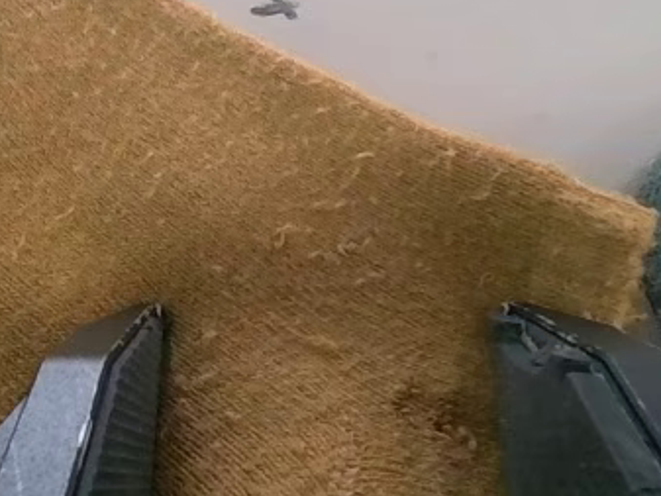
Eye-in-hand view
I'm wondering how far the surface at (369,136) is from the surface at (293,261).
=> 0.021 m
From this vantage point, how far off is the surface at (279,446)?
=> 0.092 m
how far is the surface at (461,77) from the surface at (642,383) in real life
=> 0.081 m
the camera and the surface at (642,383) more than 0.03 m apart? Write 1 for yes and 0 for no.
=> 1
Which of these two is further from the camera: the surface at (461,77), the surface at (369,136)?
=> The surface at (461,77)
Depth reading at the surface at (195,55)?
=> 0.115 m
How far off is the surface at (293,261) from whoever took this picture?
=> 0.102 m
